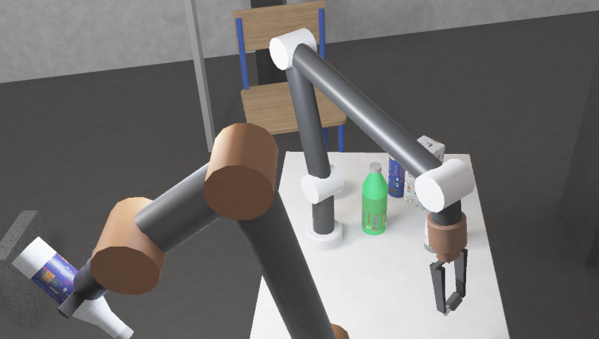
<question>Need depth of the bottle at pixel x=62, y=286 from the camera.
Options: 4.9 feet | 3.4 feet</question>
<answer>3.4 feet</answer>
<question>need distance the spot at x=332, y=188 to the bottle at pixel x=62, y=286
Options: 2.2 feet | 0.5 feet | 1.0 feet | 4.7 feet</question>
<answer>2.2 feet</answer>
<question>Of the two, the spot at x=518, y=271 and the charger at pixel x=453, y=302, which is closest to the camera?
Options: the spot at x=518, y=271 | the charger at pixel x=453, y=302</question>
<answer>the charger at pixel x=453, y=302</answer>
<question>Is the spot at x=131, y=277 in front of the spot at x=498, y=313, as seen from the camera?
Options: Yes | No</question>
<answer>Yes</answer>
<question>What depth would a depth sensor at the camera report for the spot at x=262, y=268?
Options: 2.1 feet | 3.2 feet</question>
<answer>3.2 feet</answer>
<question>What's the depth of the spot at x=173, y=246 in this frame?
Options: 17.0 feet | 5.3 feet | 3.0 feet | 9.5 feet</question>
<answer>3.0 feet</answer>
